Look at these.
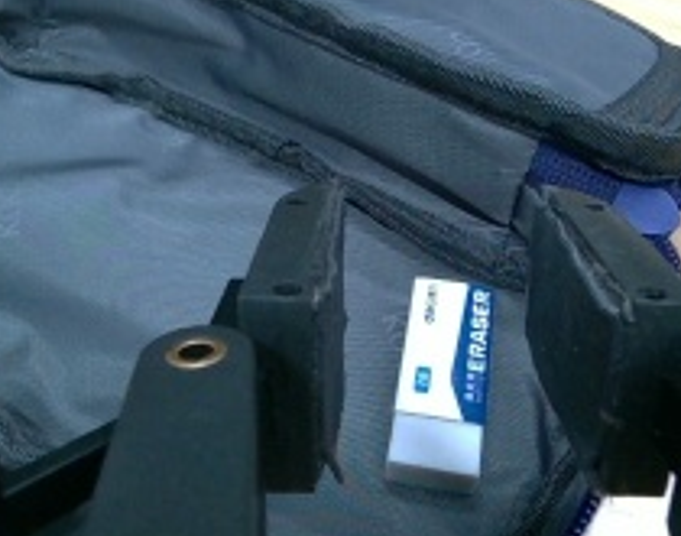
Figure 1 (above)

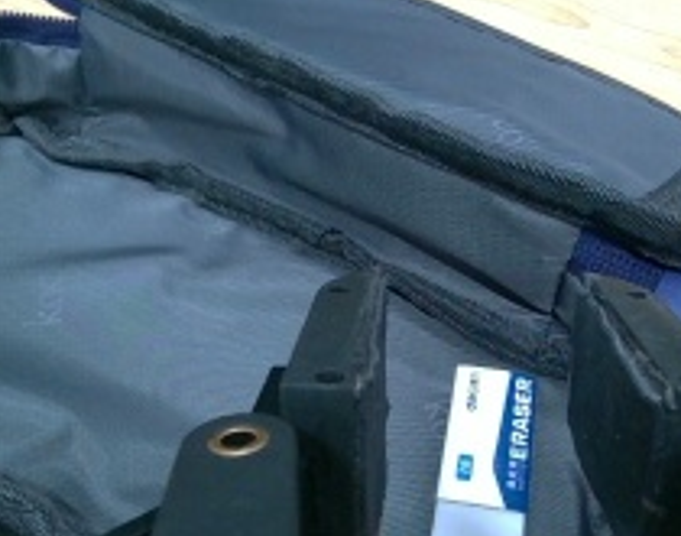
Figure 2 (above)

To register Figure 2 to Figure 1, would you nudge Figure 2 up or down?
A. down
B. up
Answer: B. up
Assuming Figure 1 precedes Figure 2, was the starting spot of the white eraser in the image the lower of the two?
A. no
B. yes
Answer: A. no
